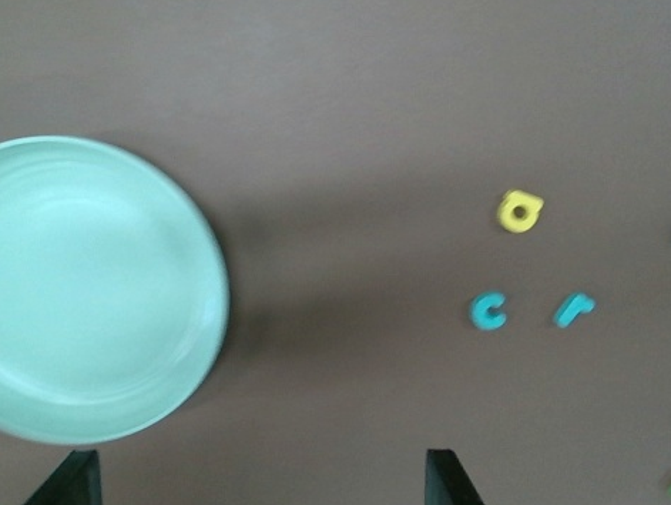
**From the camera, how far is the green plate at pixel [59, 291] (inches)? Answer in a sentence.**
From the viewpoint of this photo, the green plate at pixel [59, 291] is 13.6 in away.

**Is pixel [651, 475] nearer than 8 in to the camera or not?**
no

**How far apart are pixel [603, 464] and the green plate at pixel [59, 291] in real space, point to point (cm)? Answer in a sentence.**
Going straight from pixel [603, 464] to the green plate at pixel [59, 291] covers 41.5 cm.

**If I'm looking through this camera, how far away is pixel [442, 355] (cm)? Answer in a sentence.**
In camera coordinates, pixel [442, 355] has a depth of 39.9 cm.

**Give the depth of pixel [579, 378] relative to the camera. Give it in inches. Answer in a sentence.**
The camera is separated from pixel [579, 378] by 16.3 in.

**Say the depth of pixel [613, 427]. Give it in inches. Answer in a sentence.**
From the viewpoint of this photo, pixel [613, 427] is 16.8 in away.

